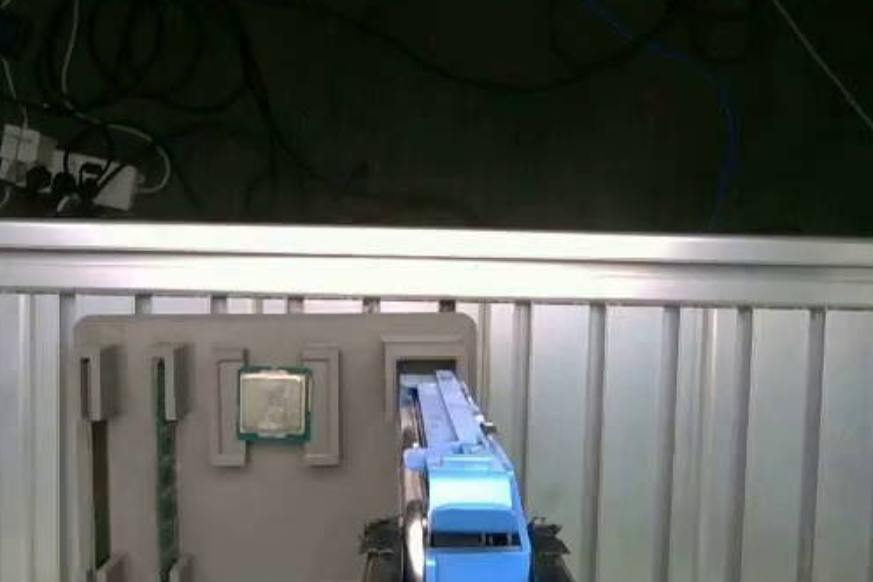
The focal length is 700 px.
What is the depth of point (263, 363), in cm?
34.8
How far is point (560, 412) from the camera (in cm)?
36.4
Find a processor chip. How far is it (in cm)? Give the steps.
Position in the image: (272, 404)
Edge pixels: (237, 404), (309, 404)
Apparent size = 309 - 237 = 72 px
Actual size ≈ 3.5 cm
Distance from the camera = focal length * actual size / apparent size = 700 * 3.5 / 72 = 34.0 cm
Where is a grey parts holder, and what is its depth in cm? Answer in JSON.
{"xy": [276, 347], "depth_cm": 35.0}
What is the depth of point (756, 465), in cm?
36.6
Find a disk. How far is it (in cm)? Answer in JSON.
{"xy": [470, 567], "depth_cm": 13.3}
